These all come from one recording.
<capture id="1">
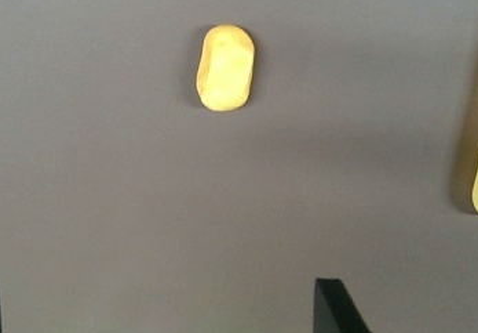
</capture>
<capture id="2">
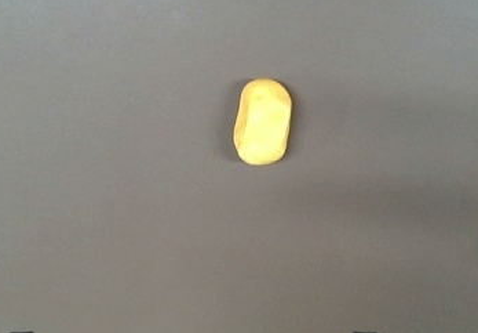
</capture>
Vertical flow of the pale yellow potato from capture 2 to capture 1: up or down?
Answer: up
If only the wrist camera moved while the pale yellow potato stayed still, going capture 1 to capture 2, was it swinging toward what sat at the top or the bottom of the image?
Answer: the top
